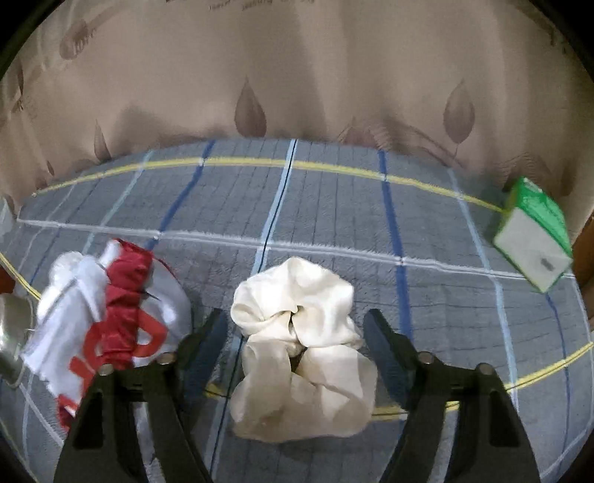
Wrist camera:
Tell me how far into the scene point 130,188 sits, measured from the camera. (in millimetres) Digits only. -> 233
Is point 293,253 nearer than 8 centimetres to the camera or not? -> No
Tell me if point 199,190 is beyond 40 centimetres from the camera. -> No
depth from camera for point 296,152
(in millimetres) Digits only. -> 245
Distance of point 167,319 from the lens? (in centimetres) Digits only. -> 11.1
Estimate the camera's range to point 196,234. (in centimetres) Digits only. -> 18.3
